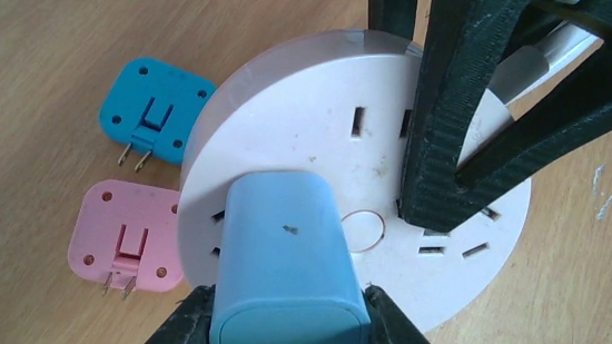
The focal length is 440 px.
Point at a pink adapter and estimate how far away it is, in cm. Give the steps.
Location: (124, 243)
Endpoints: (120, 289), (139, 185)
Size in pixels = sqrt((139 - 120)^2 + (289 - 185)^2) = 106 px
True size: about 5.8 cm
Depth = focal length * true size / size in pixels = 440 * 5.8 / 106 = 24.1 cm
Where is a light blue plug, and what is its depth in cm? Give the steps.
Location: (288, 335)
Endpoints: (215, 299), (362, 299)
Size in pixels = 362 - 215 = 147 px
True size: about 2.5 cm
Depth = focal length * true size / size in pixels = 440 * 2.5 / 147 = 7.5 cm
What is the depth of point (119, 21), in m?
0.30
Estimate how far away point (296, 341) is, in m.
0.07
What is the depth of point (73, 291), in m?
0.24
